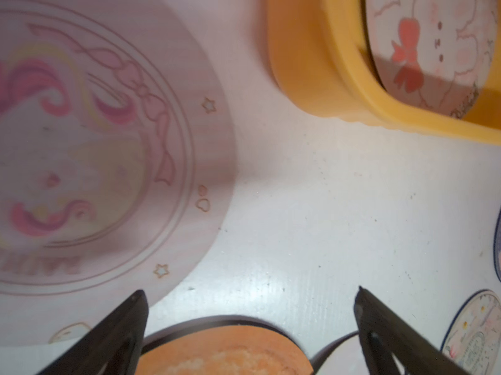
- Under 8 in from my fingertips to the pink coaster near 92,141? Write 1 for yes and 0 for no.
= 1
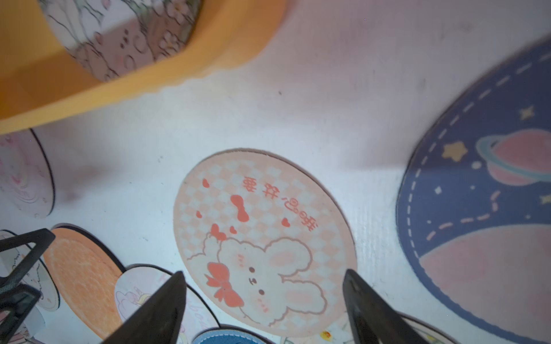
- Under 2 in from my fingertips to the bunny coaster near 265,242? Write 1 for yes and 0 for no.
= 0
